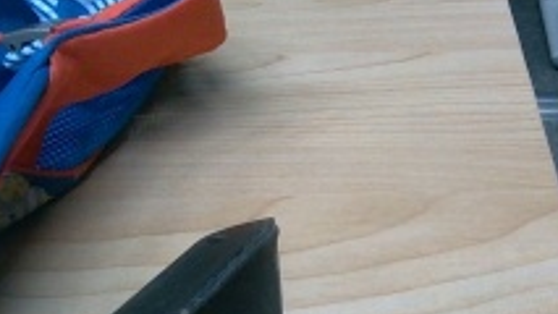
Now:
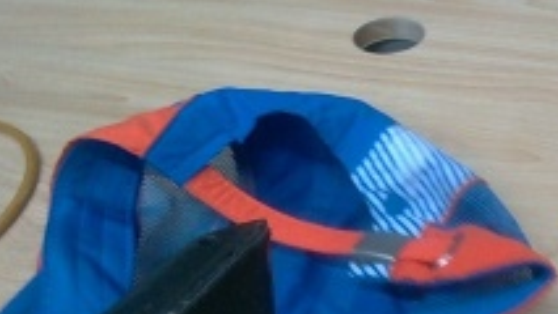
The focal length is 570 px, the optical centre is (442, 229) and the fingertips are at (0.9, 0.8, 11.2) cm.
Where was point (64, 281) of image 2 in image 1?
out of view
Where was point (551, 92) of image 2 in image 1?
out of view
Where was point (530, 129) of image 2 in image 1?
out of view
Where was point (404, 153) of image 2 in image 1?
out of view
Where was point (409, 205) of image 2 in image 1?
[87, 9]
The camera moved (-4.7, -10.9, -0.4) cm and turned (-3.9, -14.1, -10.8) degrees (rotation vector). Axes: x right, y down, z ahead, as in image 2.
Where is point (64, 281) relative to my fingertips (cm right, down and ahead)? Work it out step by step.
Same point in image 1: out of view, so can't triangulate
Estimated depth ~ 21.5 cm
Right of the camera = (x - centre x) * depth / focal length = (64 - 442) * 21.5 / 570 = -14.3 cm
Down from the camera = (y - centre y) * depth / focal length = (281 - 229) * 21.5 / 570 = 2.0 cm
From the fingertips = (right, down, depth) - fingertips = (-14.3, 2.0, 21.5) - (0.9, 0.8, 11.2) = (-15.2, 1.2, 10.3) cm
Between the fingers? no
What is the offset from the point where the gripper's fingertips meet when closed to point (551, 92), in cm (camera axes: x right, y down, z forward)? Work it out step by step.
Same point in image 1: out of view, so can't triangulate
Estimated depth ~ 33.9 cm
Right of the camera = (x - centre x) * depth / focal length = (551 - 442) * 33.9 / 570 = 6.5 cm
Down from the camera = (y - centre y) * depth / focal length = (92 - 229) * 33.9 / 570 = -8.1 cm
From the fingertips = (right, down, depth) - fingertips = (6.5, -8.1, 33.9) - (0.9, 0.8, 11.2) = (5.6, -8.9, 22.7) cm
Between the fingers? no
